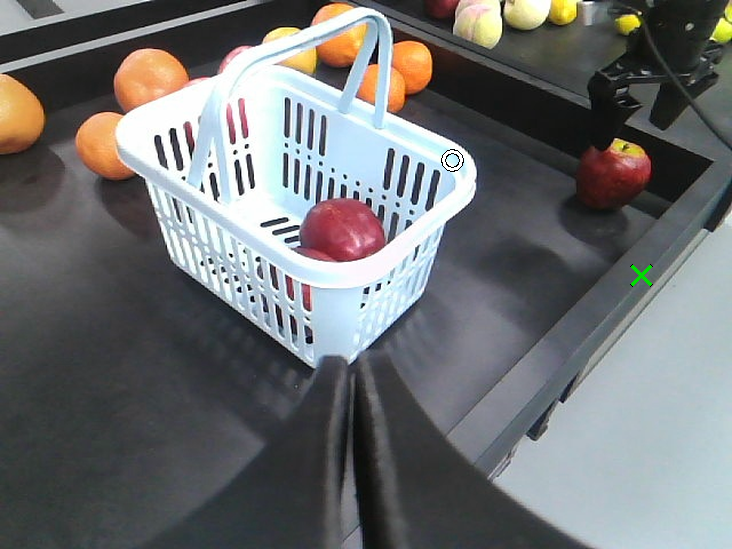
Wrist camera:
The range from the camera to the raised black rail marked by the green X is 47.4cm.
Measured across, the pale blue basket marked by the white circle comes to 26.3cm.
